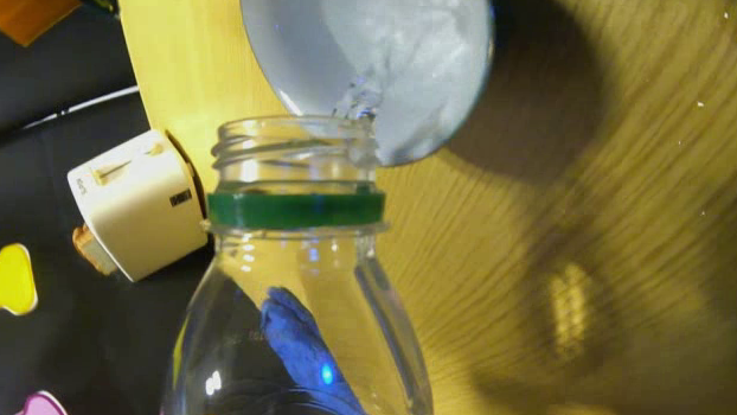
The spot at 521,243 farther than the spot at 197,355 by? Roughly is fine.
The gap is 82 mm.
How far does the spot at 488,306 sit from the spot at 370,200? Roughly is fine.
approx 133 mm
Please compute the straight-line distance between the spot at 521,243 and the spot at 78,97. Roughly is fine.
Roughly 983 mm in a straight line.
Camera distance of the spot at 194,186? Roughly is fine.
The camera is 518 mm from the spot at 194,186.
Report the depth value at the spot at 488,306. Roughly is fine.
Close to 187 mm.
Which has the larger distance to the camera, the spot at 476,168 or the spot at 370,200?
It's the spot at 476,168.
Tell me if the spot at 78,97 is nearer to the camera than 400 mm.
No
